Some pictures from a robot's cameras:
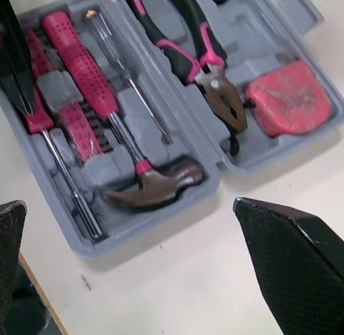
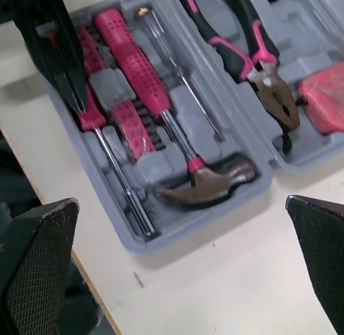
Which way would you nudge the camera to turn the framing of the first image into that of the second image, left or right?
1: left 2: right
1: left

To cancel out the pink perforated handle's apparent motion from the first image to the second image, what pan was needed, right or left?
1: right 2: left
1: right

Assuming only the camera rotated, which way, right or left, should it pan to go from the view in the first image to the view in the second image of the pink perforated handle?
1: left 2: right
1: left

